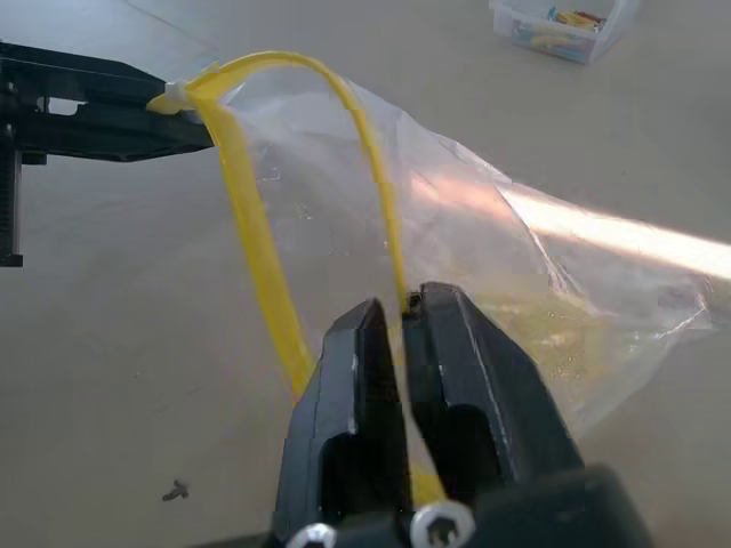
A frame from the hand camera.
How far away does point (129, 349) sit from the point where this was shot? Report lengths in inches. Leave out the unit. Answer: 7.5
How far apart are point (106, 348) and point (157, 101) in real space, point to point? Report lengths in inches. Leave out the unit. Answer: 4.1
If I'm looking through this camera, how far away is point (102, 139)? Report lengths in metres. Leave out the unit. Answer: 0.160
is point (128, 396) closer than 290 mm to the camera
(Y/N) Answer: Y
